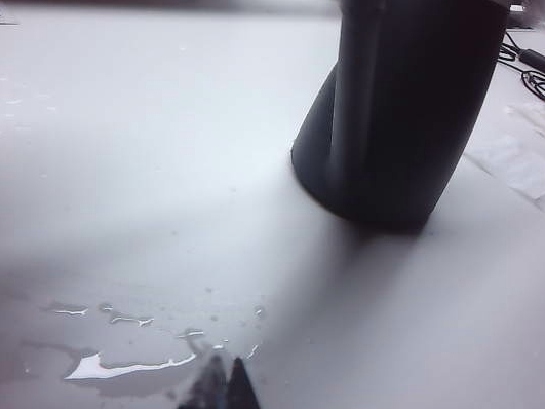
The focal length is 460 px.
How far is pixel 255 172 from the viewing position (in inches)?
15.04

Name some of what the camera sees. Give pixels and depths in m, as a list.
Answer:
- watering can [395, 96]: 0.320 m

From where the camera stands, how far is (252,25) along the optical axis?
0.66m

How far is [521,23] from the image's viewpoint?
4.540 feet

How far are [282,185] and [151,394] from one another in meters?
0.20

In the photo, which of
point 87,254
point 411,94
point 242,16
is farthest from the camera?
point 242,16

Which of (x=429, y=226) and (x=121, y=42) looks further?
(x=121, y=42)

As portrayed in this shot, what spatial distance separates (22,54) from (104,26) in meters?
0.12

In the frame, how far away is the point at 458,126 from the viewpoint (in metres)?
0.33

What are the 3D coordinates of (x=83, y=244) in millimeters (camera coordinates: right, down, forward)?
(-111, 23, 275)

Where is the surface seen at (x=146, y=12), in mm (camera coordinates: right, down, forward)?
(-158, -240, 578)

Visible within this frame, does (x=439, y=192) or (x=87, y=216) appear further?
(x=439, y=192)

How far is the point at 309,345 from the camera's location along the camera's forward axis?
0.27 m

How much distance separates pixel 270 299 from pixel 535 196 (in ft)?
1.16

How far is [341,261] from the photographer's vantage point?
0.33 meters

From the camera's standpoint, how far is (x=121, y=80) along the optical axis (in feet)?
1.42

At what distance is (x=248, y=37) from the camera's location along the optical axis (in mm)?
616

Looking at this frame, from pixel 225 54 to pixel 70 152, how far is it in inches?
10.69
